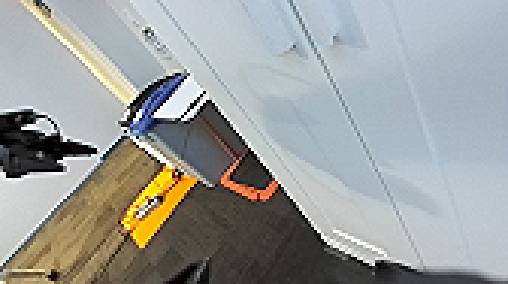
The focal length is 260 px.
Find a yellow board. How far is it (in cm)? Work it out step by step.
Location: (140, 228)
Endpoints: (130, 234), (175, 180)
Size in the image = sqrt((175 - 130)**2 + (234 - 180)**2) = 70 px
Physical size ~ 49.7 cm
Distance = focal length * physical size / size in the image = 260 * 49.7 / 70 = 184.6 cm
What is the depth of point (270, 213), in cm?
137.4
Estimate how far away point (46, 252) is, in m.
2.439
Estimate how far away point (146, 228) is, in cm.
186.4
